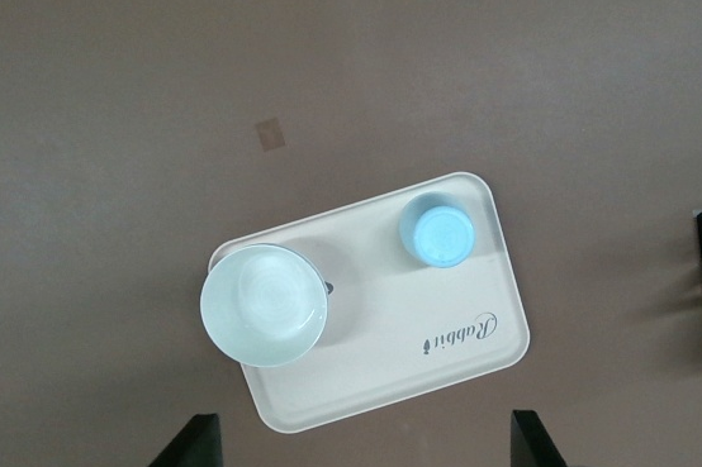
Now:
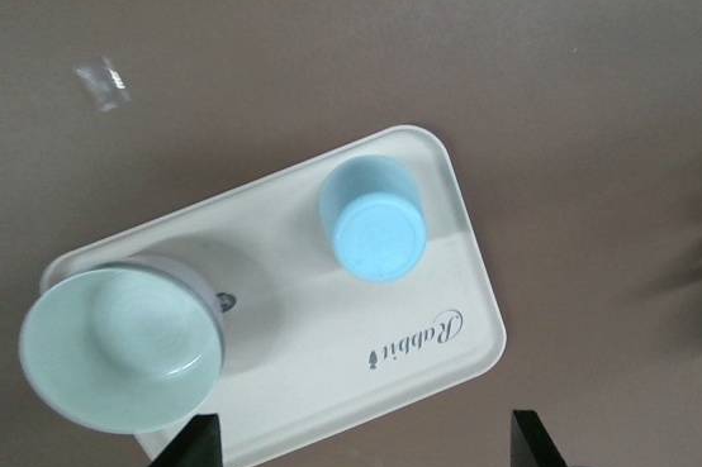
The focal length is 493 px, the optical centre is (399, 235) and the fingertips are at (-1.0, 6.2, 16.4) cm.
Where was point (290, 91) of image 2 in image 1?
[388, 145]
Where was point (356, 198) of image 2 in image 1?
[430, 209]
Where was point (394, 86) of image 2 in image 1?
[458, 146]
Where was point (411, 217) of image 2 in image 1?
[465, 223]
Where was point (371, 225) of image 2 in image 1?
[438, 226]
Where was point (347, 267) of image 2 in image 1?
[420, 257]
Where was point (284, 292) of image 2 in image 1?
[367, 286]
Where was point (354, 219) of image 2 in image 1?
[427, 222]
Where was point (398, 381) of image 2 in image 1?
[444, 367]
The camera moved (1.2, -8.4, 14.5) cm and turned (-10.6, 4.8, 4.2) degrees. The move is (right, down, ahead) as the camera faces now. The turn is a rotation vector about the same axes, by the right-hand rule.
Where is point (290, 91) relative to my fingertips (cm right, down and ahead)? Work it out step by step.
In image 1: (388, 145)
Lens distortion: small
With the camera's turn undone = (388, 145) rotated by (10.6, -4.8, -4.2) degrees = (334, 48)
Disparity in x = 334 − 290 = 44 px
Pixels from centre = 334 − 399 = -65 px
Depth = (focal length × move right − pixels from centre × move ahead) / disparity = (493 × 1.2 − (-65) × 14.5) / 44 = (591.6 − (-942.5)) / 44 = 1534.1 / 44 = 34.9 cm
Right of the camera = (x − centre x) × depth / focal length = (290 − 399) × 34.9 / 493 = -7.7 cm
Down from the camera = (y − centre y) × depth / focal length = (91 − 235) × 34.9 / 493 = -10.2 cm
Offset = (right, down, depth) − fingertips = (-7.7, -10.2, 34.9) − (-1.0, 6.2, 16.4) = (-6.7, -16.4, 18.5) cm
Between the fingers? no
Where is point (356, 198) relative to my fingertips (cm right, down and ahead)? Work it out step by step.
In image 1: (430, 209)
Lens distortion: small
With the camera's turn undone = (430, 209) rotated by (10.6, -4.8, -4.2) degrees = (383, 115)
Disparity in y = 115 − 198 = -83 px
Pixels from centre = 115 − 235 = -120 px
Depth = (focal length × move down − pixels from centre × move ahead) / disparity = (493 × (-8.4) − (-120) × 14.5) / (-83) = (-4141.2 − (-1740)) / (-83) = -2401.2 / (-83) = 28.9 cm
Right of the camera = (x − centre x) × depth / focal length = (356 − 399) × 28.9 / 493 = -2.5 cm
Down from the camera = (y − centre y) × depth / focal length = (198 − 235) × 28.9 / 493 = -2.2 cm
Offset = (right, down, depth) − fingertips = (-2.5, -2.2, 28.9) − (-1.0, 6.2, 16.4) = (-1.5, -8.4, 12.5) cm
Between the fingers? no
